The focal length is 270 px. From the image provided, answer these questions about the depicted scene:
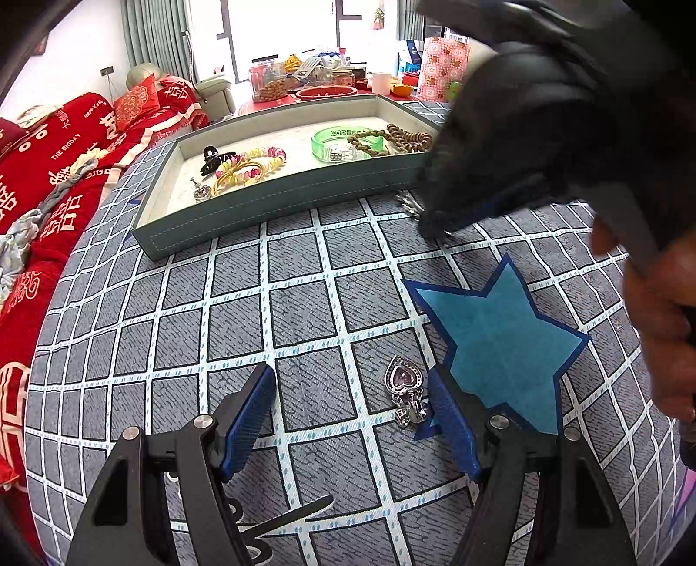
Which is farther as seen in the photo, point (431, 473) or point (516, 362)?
point (516, 362)

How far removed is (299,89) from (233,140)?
3.072 feet

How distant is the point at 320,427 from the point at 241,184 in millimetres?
213

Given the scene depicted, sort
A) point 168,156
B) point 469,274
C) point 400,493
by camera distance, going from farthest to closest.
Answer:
point 168,156
point 469,274
point 400,493

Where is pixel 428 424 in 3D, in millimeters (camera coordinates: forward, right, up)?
(109, 35, -57)

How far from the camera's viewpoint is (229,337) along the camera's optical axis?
13.5 centimetres

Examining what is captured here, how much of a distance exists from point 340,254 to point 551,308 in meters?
0.146

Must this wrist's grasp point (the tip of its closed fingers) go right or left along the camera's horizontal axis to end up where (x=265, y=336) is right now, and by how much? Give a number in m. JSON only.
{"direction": "left", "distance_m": 0.045}

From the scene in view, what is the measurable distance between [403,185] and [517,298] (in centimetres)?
12.6

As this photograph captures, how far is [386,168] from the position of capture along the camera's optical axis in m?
0.185

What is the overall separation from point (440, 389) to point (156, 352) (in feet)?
0.509

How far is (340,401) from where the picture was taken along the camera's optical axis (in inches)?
4.60

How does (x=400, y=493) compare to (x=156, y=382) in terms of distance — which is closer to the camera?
(x=400, y=493)

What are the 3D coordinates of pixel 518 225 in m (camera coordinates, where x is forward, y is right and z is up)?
(0.188, 0.140, 0.061)

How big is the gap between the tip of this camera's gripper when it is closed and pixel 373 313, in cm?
3.2

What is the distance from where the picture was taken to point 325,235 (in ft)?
0.584

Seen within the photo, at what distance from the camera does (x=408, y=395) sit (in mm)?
116

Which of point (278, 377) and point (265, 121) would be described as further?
point (265, 121)

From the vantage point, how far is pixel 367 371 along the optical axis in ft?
0.410

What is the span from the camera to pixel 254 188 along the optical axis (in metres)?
0.161

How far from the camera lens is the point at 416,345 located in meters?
0.132

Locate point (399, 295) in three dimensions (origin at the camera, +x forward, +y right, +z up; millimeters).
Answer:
(150, 27, 2)

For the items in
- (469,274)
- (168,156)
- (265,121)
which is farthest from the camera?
(265,121)

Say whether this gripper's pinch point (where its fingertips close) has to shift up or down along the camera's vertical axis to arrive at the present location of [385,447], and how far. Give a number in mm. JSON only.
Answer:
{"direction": "down", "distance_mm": 30}

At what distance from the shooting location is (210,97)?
1544mm

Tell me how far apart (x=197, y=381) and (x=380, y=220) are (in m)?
0.157

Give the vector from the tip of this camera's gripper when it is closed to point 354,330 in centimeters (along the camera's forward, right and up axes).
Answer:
(0.7, 0.2, 1.8)
